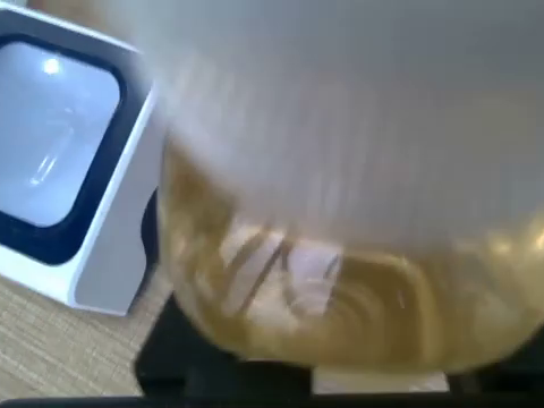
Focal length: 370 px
the spot at 146,246 depth (from camera)	16.3 cm
the spot at 117,261 camera range	14.9 cm
nearest to cam (the spot at 132,290|the spot at 6,230)	the spot at 6,230
the spot at 146,246–the spot at 142,179 distance	3.3 cm
